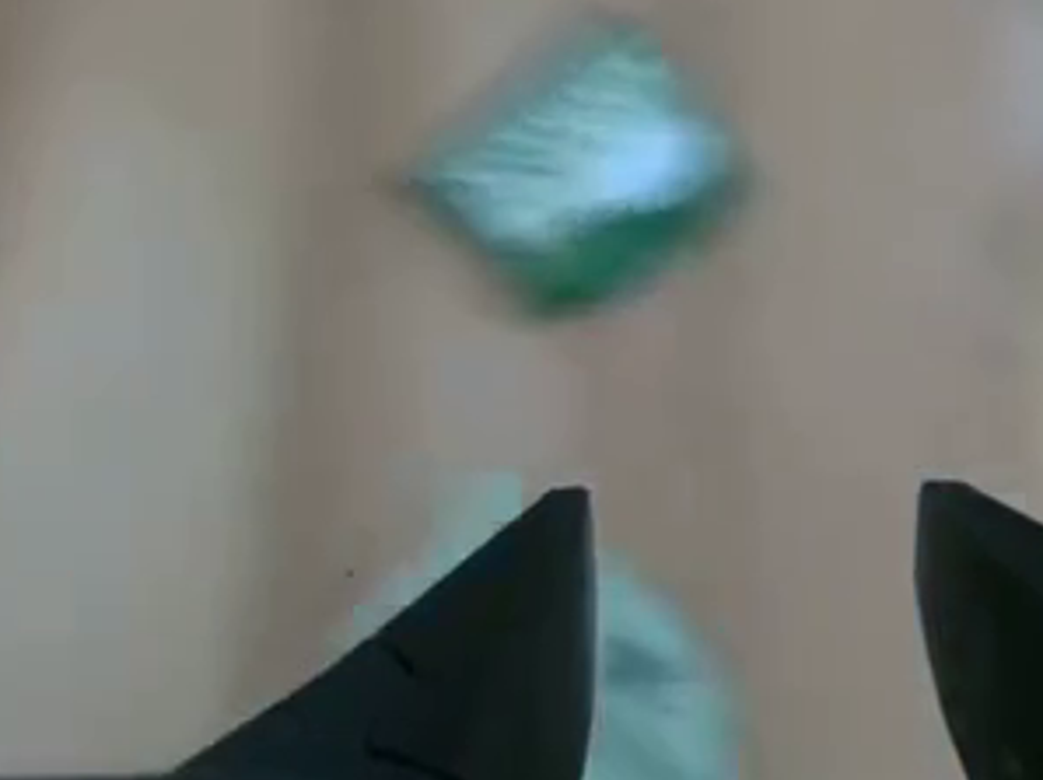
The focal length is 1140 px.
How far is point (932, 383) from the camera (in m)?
0.204
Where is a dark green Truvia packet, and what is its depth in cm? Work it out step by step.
Location: (582, 183)
Opposite edges: (511, 86), (661, 266)
Span in pixels = √((661 − 511)² + (266 − 86)²) = 234 px
Physical span ≈ 4.0 cm
Distance from the camera = focal length × physical span ÷ span in pixels = 1140 × 4.0 ÷ 234 = 19.5 cm
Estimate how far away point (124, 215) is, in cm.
16.1
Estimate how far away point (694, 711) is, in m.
0.165
